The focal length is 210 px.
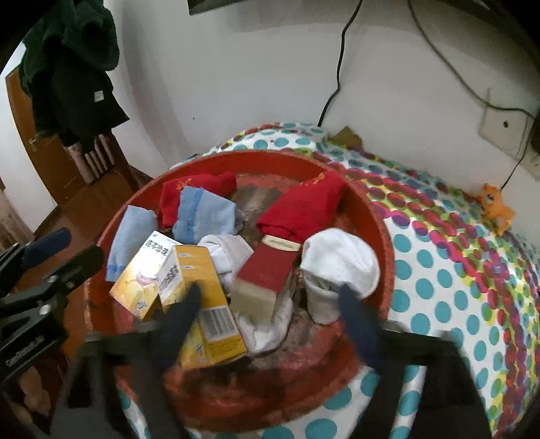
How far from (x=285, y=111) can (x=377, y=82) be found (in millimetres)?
206

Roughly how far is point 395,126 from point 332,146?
0.423ft

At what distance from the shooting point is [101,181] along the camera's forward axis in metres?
1.873

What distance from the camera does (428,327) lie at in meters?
0.138

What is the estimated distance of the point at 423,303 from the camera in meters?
0.155

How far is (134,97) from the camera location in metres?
0.686

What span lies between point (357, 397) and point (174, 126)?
34.56 inches

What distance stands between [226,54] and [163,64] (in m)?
0.304

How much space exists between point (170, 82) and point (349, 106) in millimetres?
577

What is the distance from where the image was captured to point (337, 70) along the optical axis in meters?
0.262

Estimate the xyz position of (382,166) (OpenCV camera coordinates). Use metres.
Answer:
(0.192, -0.108, 0.307)

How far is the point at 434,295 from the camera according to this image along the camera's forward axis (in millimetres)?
156

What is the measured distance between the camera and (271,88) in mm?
364

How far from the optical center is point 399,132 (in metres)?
0.275

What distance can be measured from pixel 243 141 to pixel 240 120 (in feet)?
0.523

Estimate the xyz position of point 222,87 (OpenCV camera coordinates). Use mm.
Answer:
(-119, -355, 425)

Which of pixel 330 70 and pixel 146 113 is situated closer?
pixel 330 70

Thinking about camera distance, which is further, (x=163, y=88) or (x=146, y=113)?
(x=146, y=113)

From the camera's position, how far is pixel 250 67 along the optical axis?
0.346m

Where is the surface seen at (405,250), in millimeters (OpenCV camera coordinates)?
(152, 24, 196)

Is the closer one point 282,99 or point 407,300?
point 407,300

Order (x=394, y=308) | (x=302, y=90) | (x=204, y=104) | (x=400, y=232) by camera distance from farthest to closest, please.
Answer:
(x=204, y=104), (x=302, y=90), (x=400, y=232), (x=394, y=308)

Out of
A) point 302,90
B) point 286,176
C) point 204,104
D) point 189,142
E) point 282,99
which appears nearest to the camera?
point 286,176
